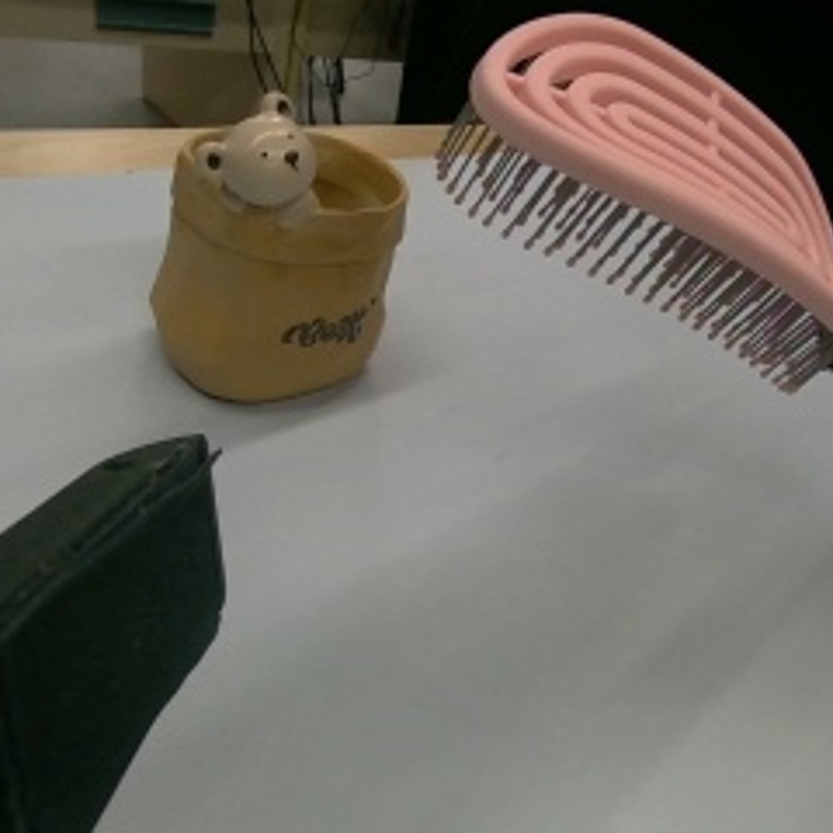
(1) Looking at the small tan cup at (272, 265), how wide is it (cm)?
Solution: Close to 7.2 cm.
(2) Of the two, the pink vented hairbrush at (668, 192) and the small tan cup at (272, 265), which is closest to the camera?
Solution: The pink vented hairbrush is closer to the camera.
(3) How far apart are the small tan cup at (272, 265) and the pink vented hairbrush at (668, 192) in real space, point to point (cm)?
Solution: Roughly 13.5 cm.
